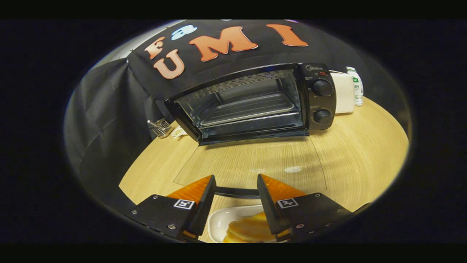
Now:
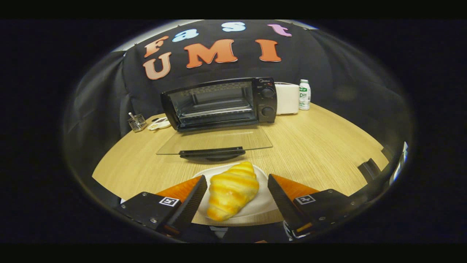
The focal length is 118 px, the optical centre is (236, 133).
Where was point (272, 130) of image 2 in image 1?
[326, 142]
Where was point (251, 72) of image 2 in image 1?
[281, 58]
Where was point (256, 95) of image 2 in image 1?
[305, 91]
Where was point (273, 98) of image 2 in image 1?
[331, 95]
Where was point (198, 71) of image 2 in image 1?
[217, 63]
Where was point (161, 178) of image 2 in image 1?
hidden
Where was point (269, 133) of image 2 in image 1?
[322, 149]
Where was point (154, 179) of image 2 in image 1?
hidden
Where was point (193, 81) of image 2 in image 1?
[214, 75]
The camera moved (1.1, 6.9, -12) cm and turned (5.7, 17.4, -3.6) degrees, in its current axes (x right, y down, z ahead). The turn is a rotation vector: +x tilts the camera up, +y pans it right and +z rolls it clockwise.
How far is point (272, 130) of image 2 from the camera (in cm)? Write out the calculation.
Same point in image 1: (326, 142)
Lens distortion: too large to triangulate
Estimated depth ≈ 37.1 cm
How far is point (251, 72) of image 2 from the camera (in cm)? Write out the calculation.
Same point in image 1: (281, 58)
Lens distortion: too large to triangulate
Estimated depth ≈ 71.7 cm
